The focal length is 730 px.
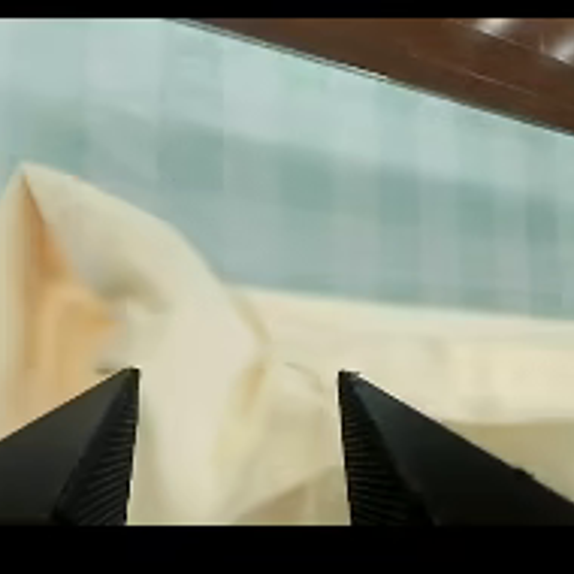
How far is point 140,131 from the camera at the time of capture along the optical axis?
0.362 meters

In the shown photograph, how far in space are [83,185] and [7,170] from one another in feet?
0.112

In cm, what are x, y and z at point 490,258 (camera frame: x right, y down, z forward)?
(14.3, -2.0, 51.9)

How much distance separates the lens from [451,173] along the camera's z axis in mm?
500

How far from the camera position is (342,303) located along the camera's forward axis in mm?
427

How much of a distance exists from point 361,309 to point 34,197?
0.663 ft

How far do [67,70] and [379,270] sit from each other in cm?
21.6

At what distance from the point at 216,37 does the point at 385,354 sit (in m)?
0.206

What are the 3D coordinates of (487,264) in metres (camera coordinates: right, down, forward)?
(0.140, -0.016, 0.516)

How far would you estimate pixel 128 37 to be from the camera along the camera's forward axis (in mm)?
363

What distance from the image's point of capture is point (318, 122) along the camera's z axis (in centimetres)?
43.4

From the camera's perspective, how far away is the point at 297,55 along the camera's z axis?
16.84 inches

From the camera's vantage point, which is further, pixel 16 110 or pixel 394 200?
pixel 394 200

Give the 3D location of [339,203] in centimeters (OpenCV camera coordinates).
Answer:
(3.2, -5.0, 43.8)

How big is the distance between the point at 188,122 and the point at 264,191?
5.7cm

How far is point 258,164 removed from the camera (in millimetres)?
404

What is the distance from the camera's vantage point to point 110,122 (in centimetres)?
35.3

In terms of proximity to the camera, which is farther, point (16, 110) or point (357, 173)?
point (357, 173)

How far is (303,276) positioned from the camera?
1.361ft

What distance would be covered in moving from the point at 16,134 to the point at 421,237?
0.866ft
